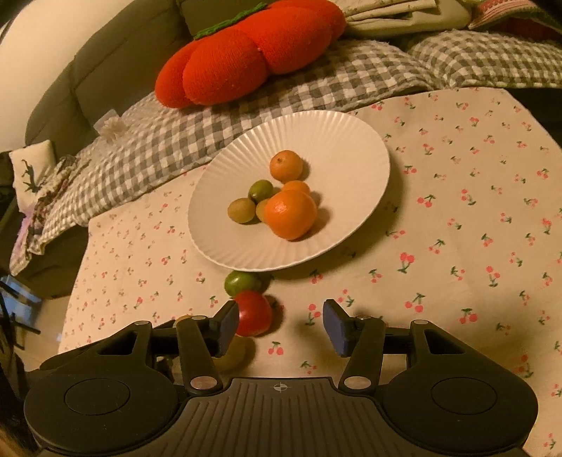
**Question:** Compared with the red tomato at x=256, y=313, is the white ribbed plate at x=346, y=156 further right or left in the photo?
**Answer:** right

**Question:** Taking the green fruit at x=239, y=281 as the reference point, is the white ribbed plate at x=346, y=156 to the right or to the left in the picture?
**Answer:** right

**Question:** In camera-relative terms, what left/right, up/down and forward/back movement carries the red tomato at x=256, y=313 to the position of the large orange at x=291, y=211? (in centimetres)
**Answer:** right by 2.7, up by 7.8, forward by 0.4

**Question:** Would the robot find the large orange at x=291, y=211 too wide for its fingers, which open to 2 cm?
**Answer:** yes

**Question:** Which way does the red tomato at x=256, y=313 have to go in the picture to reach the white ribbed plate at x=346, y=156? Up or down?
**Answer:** up

